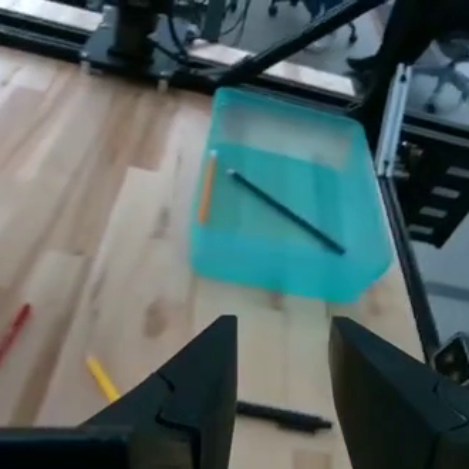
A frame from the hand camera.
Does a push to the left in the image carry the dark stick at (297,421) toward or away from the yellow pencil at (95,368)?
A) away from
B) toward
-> B
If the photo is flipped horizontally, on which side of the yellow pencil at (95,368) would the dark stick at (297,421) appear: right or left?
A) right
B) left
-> B
